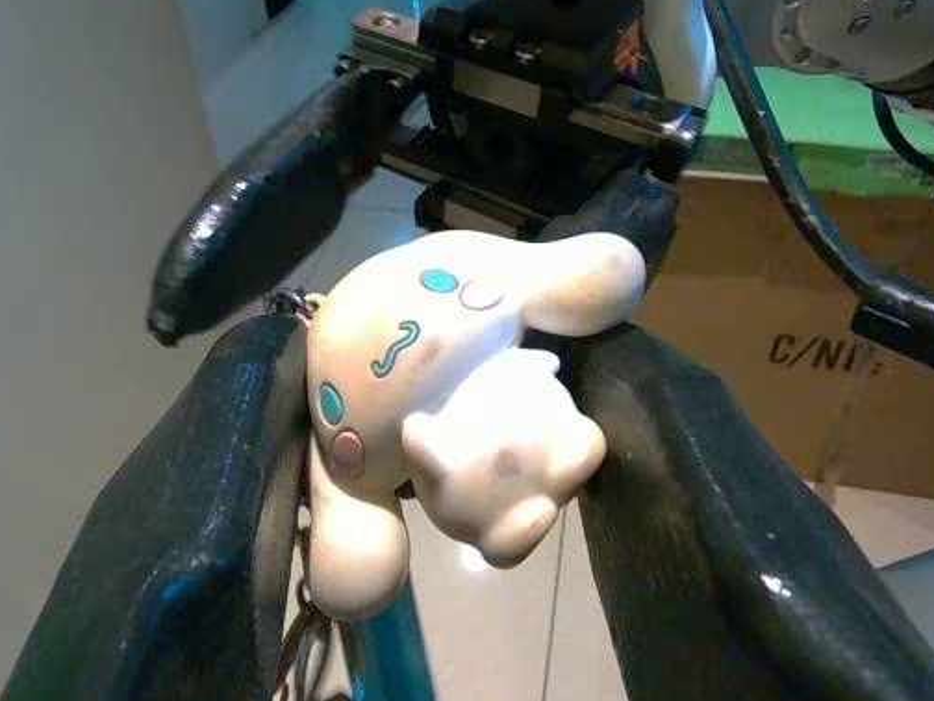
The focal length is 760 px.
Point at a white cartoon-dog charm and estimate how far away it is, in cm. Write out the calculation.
Location: (425, 390)
Opposite edges: (476, 232), (476, 546)
Size in the image = 546 - 232 = 314 px
True size ≈ 3.6 cm
Distance = focal length * true size / size in the image = 760 * 3.6 / 314 = 8.7 cm
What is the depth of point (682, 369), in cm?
7.9
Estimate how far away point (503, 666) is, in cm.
91.4
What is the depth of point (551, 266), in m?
0.088
